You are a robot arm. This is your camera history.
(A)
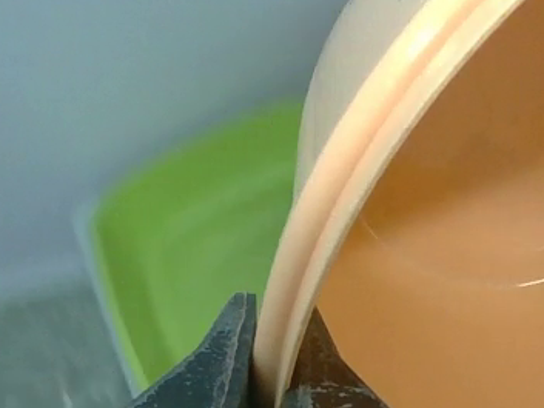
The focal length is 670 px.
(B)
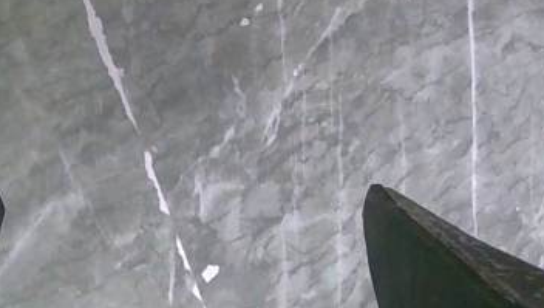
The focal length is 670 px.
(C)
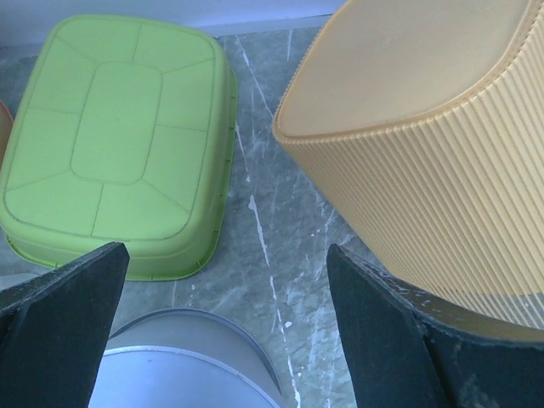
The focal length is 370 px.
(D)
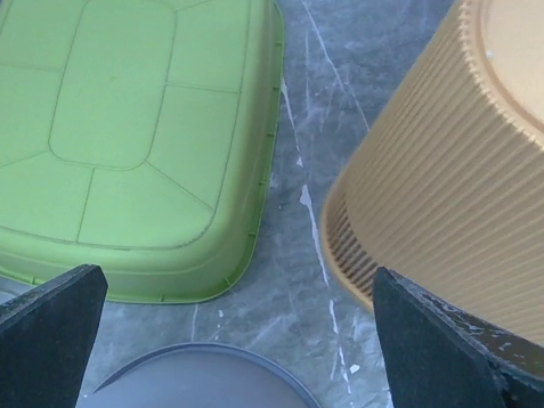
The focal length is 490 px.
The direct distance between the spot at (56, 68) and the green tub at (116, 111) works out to 6.8 centimeters.
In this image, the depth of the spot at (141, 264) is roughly 38.1 centimeters.
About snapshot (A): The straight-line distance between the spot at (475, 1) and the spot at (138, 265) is 65.3 centimeters.
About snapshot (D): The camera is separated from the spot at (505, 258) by 23.7 centimeters.
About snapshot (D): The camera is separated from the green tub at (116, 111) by 41.0 centimeters.
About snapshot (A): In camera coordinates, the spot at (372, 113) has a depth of 8.3 centimeters.
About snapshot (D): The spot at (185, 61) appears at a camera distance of 42.6 centimeters.
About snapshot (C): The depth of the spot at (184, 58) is 46.8 centimeters.
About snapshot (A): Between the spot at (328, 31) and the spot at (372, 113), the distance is 65.1 centimeters.
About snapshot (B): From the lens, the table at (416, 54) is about 35.5 centimeters away.
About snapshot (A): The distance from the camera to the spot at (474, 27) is 7.9 centimeters.
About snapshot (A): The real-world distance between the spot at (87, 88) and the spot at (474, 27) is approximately 61.3 centimeters.
